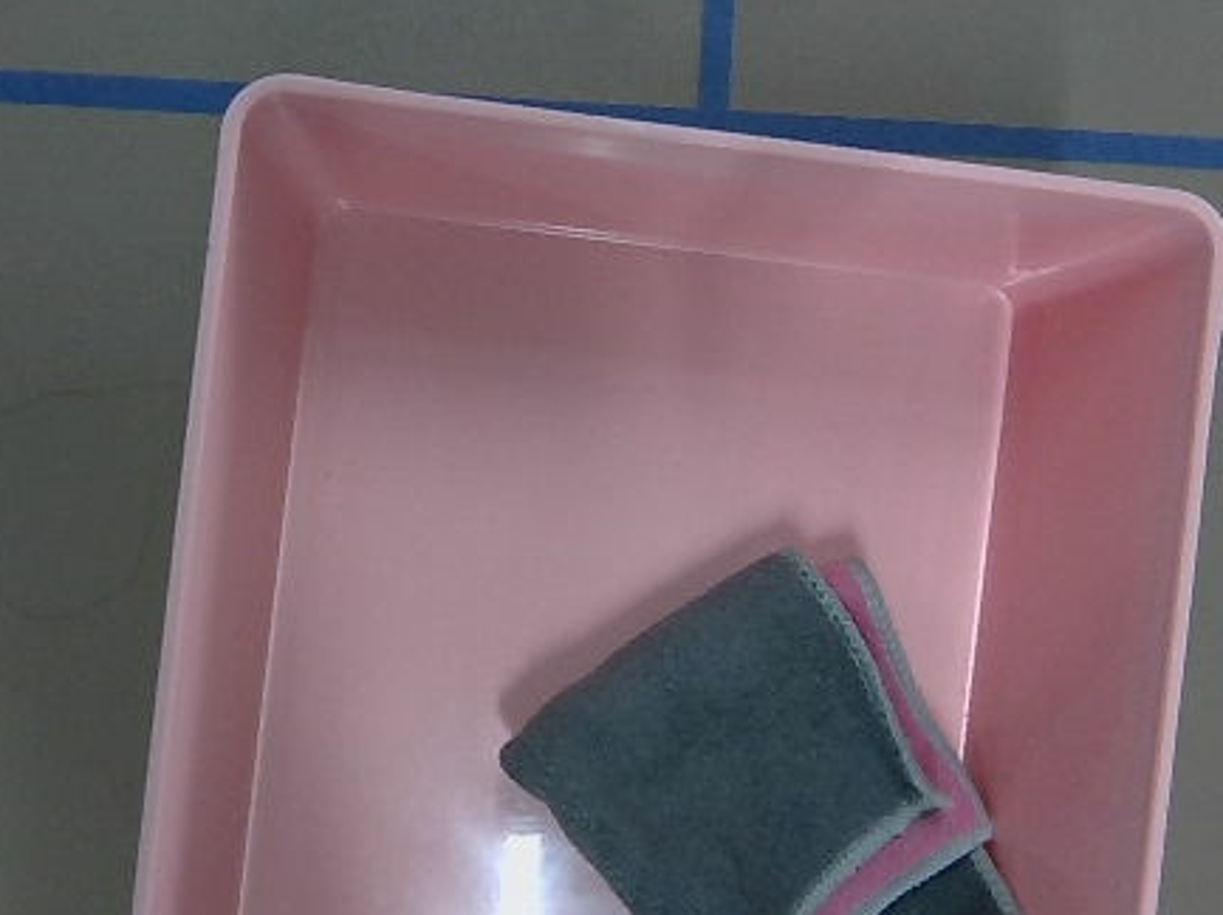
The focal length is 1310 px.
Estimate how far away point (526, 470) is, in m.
0.41
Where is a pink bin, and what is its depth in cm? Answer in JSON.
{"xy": [1097, 639], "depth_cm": 35.6}
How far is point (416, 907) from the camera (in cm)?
41.1
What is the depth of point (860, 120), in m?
0.42
